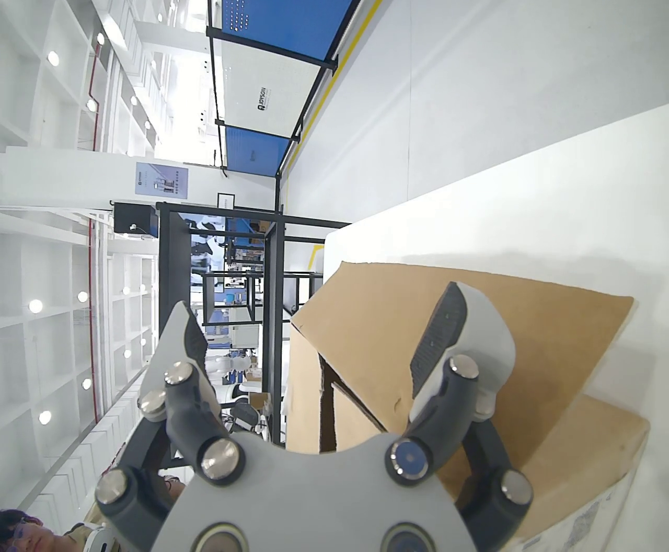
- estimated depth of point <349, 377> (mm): 169
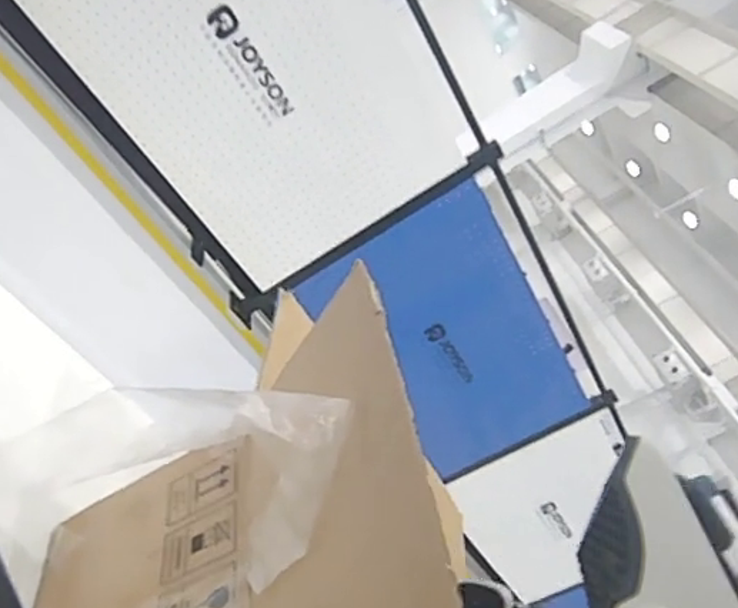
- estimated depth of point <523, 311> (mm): 2970
